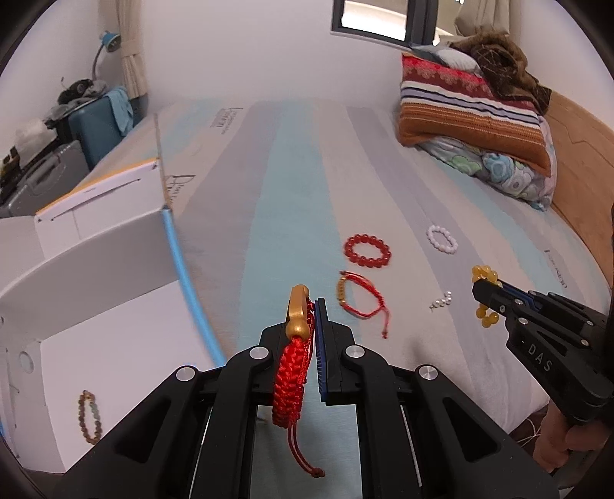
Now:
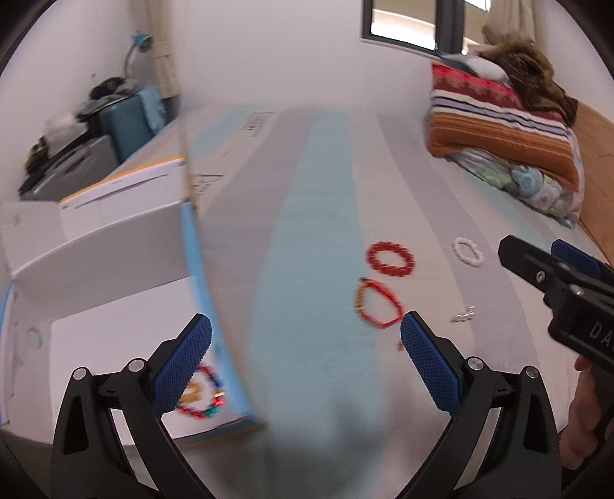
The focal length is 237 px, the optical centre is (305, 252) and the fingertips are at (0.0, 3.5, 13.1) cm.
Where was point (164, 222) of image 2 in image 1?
[144, 231]
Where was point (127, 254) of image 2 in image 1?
[109, 266]
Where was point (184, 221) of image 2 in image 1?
[167, 229]
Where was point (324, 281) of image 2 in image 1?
[305, 277]
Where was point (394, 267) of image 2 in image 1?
[372, 259]
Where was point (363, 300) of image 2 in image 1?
[345, 292]
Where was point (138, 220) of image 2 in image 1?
[118, 230]
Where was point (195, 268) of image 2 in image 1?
[180, 275]
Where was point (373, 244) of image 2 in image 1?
[350, 238]
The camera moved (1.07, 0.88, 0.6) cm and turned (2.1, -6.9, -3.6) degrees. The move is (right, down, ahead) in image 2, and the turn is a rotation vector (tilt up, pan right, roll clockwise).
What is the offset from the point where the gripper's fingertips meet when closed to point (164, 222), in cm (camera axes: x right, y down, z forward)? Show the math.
Same point in image 1: (144, 231)
Lens distortion: too large to triangulate
Depth by eye ≈ 23.9 cm
Right of the camera ≈ -16.5 cm
Down from the camera ≈ -3.5 cm
Offset = (right, down, depth) - fingertips = (-16.5, -3.5, 23.9) - (0.0, 3.5, 13.1) = (-16.5, -7.0, 10.8) cm
Would the fingertips close on that exact spot? no
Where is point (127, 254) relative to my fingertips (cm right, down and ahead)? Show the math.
Same point in image 1: (109, 266)
Lens distortion: too large to triangulate
Depth by eye ≈ 23.6 cm
Right of the camera ≈ -22.4 cm
Down from the camera ≈ 0.2 cm
Offset = (right, down, depth) - fingertips = (-22.4, 0.2, 23.6) - (0.0, 3.5, 13.1) = (-22.4, -3.3, 10.5) cm
Would the fingertips close on that exact spot? no
